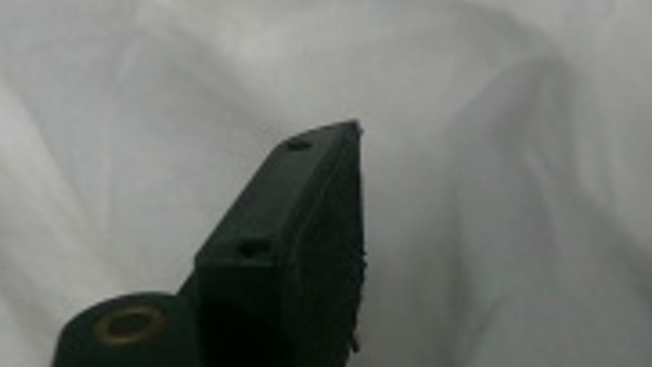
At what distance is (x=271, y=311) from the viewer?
75mm

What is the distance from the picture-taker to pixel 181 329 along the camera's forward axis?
0.234 ft

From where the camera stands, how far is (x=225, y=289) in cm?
7.5

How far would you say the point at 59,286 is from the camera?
18.6 cm

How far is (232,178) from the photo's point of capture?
0.18 metres

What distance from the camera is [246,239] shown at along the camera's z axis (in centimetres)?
7.8
